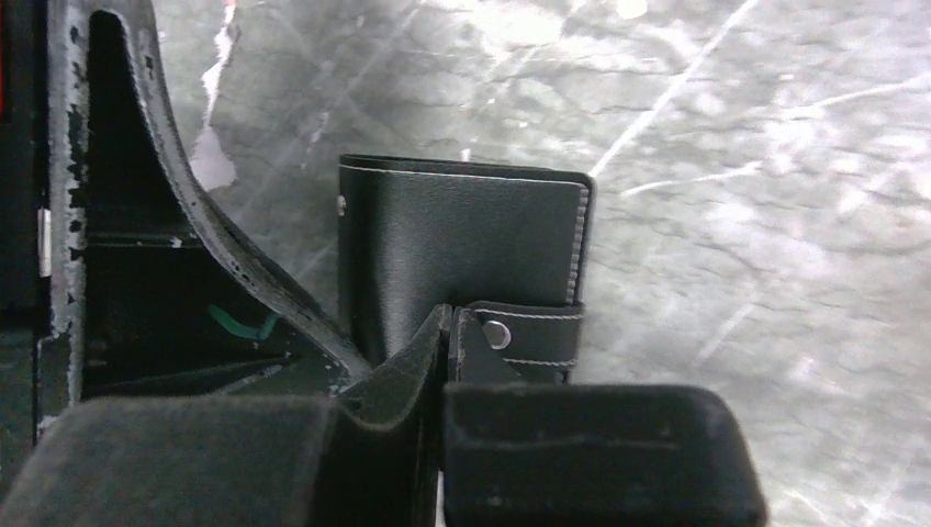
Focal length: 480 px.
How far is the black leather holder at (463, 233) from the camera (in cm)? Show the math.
True size ~ 7.9 cm
Edges: (339, 263), (581, 279)
Size in the image = sqrt((581 - 339)**2 + (279 - 263)**2) = 243 px
Depth = focal length * true size / size in the image = 480 * 7.9 / 243 = 15.6 cm
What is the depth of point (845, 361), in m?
0.177
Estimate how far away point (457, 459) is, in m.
0.031
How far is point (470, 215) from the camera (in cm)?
14.5
